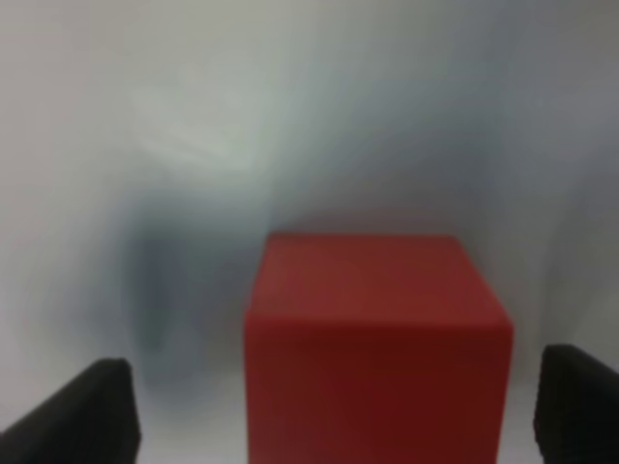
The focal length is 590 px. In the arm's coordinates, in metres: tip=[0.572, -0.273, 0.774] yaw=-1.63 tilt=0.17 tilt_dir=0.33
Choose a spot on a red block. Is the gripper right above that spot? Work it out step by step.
Red block: at (379, 335)
Spot straight below the gripper: (323, 379)
Gap right in the image ≈ 0.009 m
Gap up in the image ≈ 0.022 m
Image right, in the arm's axes = (cos(yaw), sin(yaw)) = (cos(-1.63), sin(-1.63)) = (-0.059, -0.998)
Image up, in the arm's axes = (-sin(yaw), cos(yaw)) = (0.998, -0.059)
Move = gap right · image right + gap up · image up = 0.009 · (-0.059, -0.998) + 0.022 · (0.998, -0.059) = (0.021, -0.010) m
Target = tip + move = (0.572, -0.273) + (0.021, -0.010) = (0.593, -0.283) m
Length of the move = √(0.021² + (-0.010)²) = 0.023 m
Lined up (within 0.02 m)? 0.023 ≥ 0.02, so no
